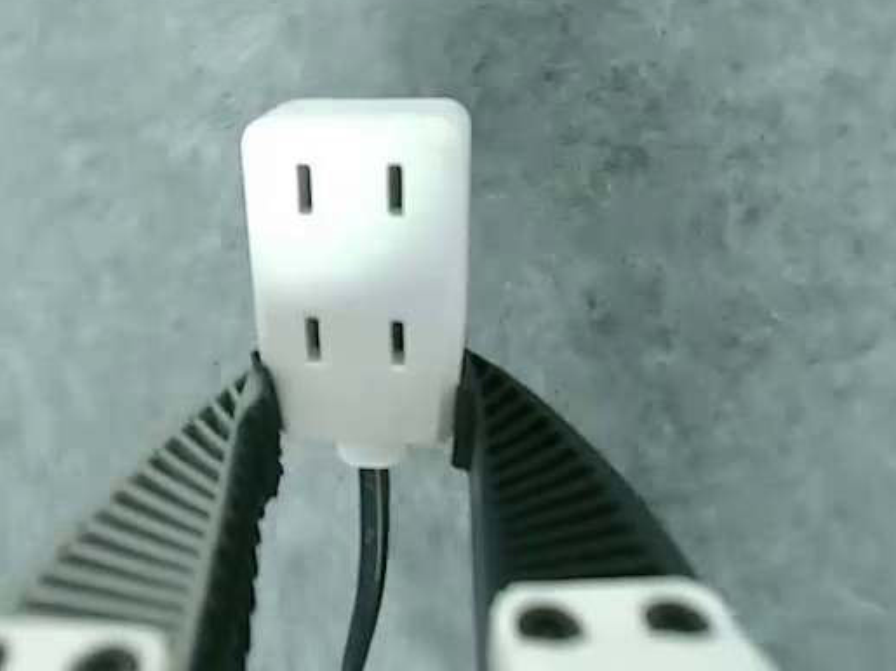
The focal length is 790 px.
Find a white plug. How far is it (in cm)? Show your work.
Position in the image: (355, 183)
Opposite edges: (253, 283), (465, 283)
Size in the image = 465 − 253 = 212 px
Actual size ≈ 3.0 cm
Depth = focal length × actual size / size in the image = 790 × 3.0 / 212 = 11.2 cm
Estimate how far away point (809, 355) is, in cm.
19.2
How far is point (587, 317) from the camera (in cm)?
19.4
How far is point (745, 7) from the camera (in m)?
0.19
